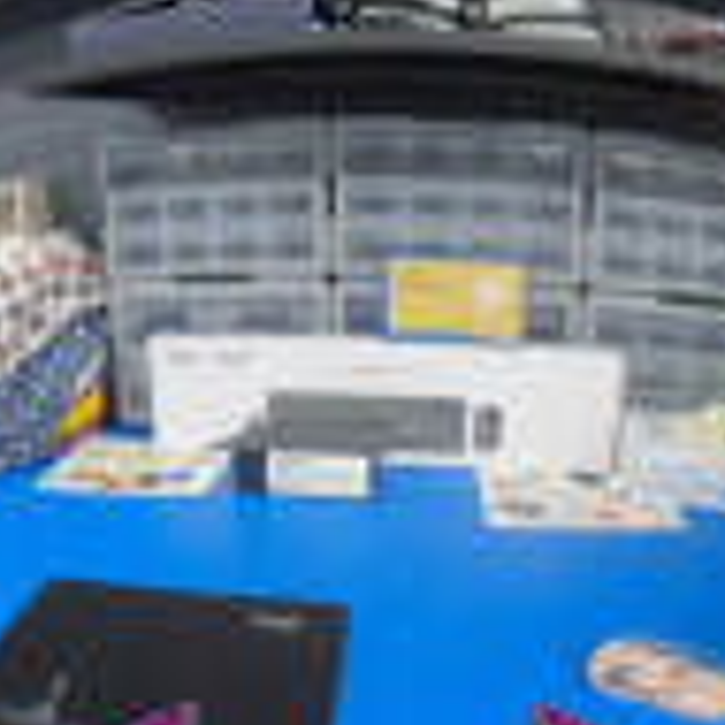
**Question:** The white box seen at [339, 393] to the surface at [667, 164], how far?
Options: 46 centimetres | 30 centimetres
**Answer:** 46 centimetres

**Question:** At what distance from the camera does the surface at [354, 675] appear?
Options: 23 centimetres | 41 centimetres
**Answer:** 41 centimetres

**Question:** ok so the blue table seen at [415, 637] and the white box seen at [339, 393], which one is further away from the camera in this shot
Options: the white box | the blue table
**Answer:** the white box

